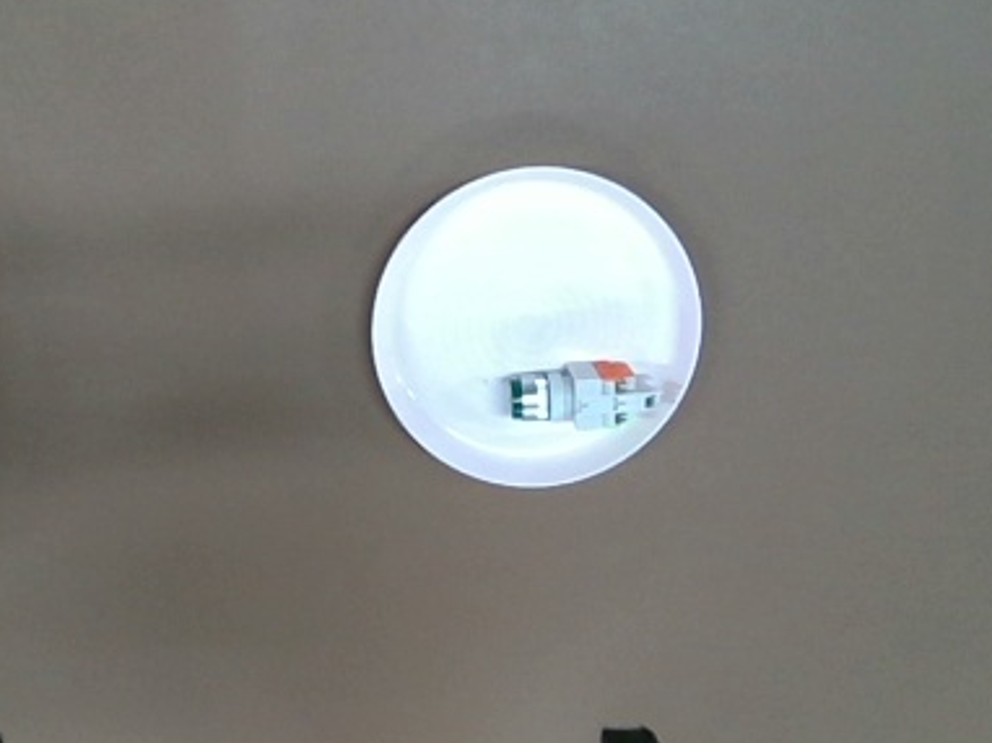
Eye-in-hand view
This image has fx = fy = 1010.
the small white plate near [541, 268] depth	571 millimeters
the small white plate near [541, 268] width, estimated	187 millimeters
